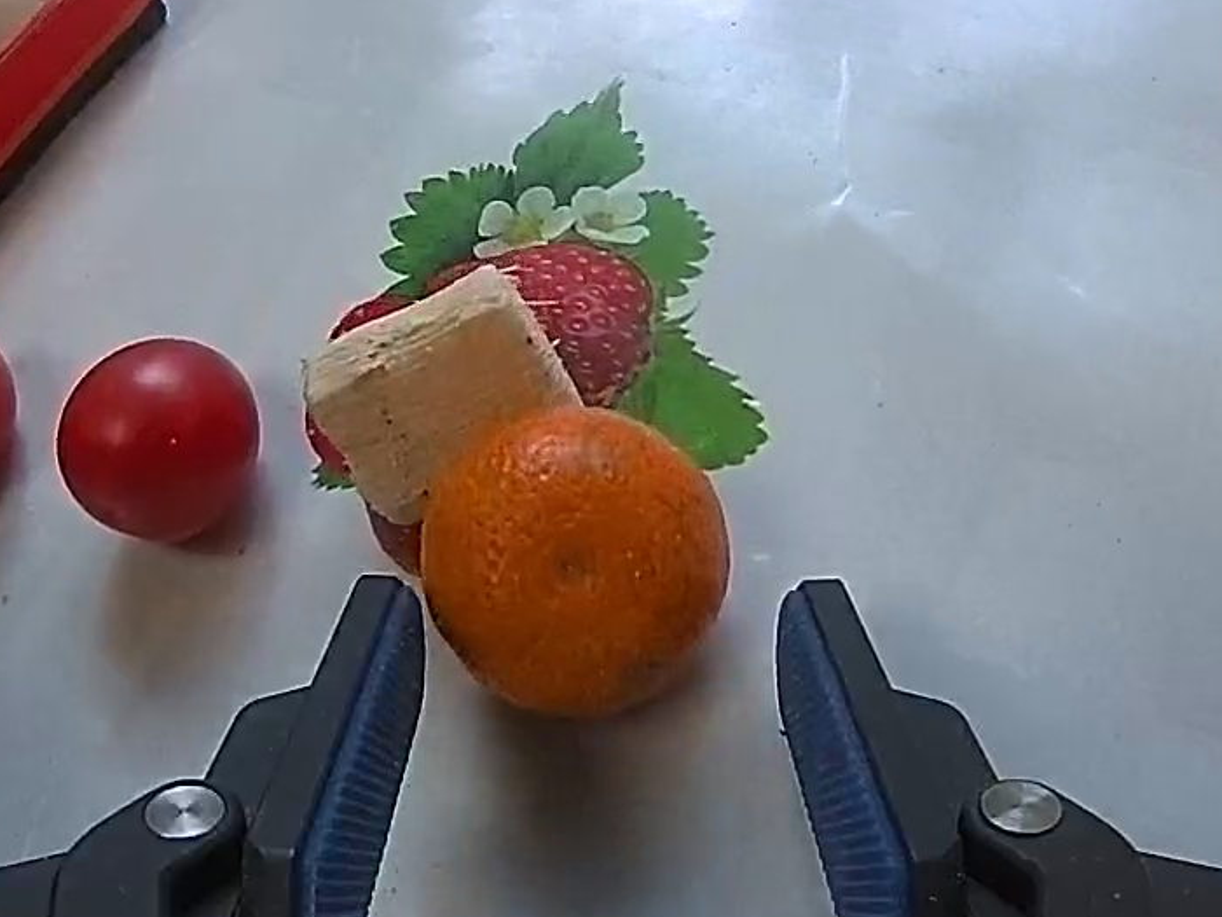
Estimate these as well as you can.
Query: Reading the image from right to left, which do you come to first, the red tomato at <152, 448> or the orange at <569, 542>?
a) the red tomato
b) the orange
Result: b)
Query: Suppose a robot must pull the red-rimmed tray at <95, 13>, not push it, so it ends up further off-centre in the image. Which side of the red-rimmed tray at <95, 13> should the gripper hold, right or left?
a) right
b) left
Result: b)
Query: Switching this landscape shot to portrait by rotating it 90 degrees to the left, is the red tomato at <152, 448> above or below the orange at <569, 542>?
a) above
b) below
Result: b)
